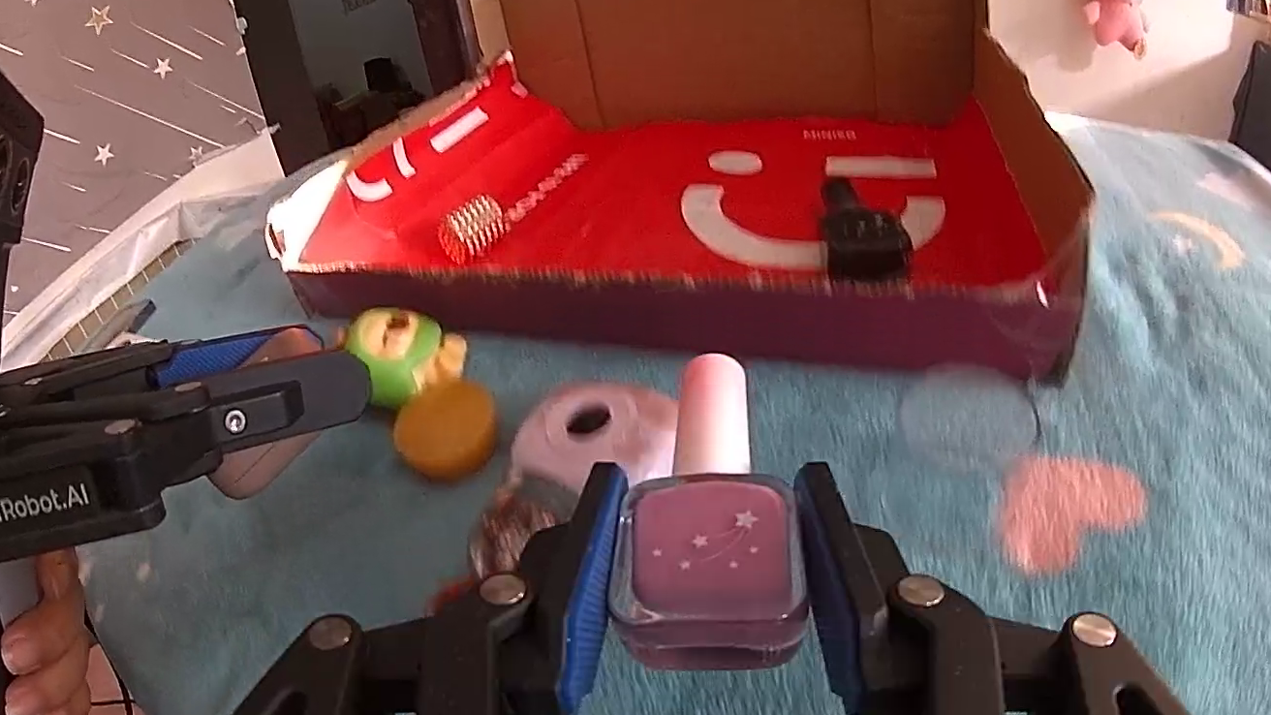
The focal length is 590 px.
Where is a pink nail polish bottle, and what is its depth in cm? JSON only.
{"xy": [708, 559], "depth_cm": 9.5}
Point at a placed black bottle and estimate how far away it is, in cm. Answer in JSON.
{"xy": [864, 244], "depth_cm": 21.9}
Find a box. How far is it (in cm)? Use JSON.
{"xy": [843, 51], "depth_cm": 35.8}
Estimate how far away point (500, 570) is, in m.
0.13
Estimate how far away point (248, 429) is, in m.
0.10
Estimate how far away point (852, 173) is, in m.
0.33
